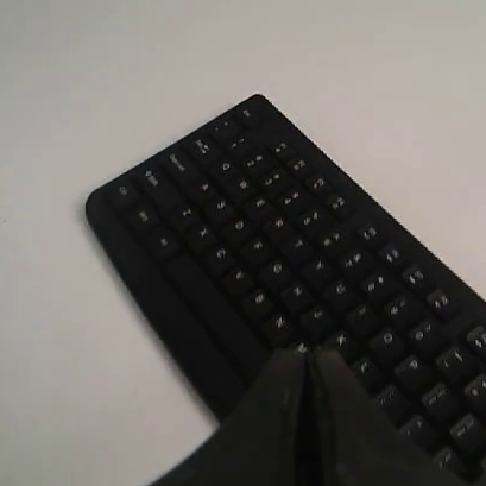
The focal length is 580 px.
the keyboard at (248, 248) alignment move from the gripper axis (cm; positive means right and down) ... -2.7, 3.9
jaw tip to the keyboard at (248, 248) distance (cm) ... 22.0
